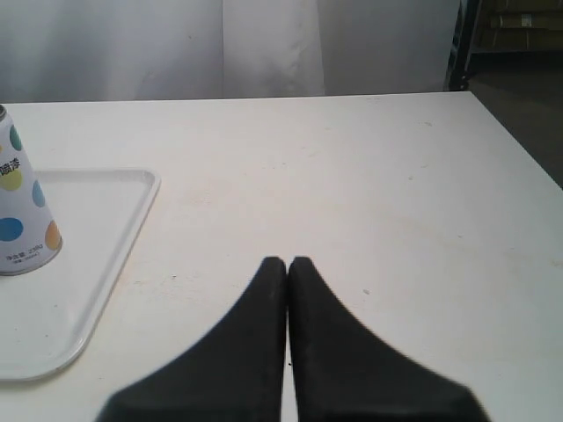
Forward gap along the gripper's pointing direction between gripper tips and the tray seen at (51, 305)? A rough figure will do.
0.19 meters.
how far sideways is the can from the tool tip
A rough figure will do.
Left: 0.21 meters.
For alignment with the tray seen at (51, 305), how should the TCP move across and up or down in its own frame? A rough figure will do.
Left: 0.18 meters, down: 0.13 meters.
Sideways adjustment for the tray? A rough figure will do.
Left: 0.18 meters.
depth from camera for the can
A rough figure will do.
0.36 meters.
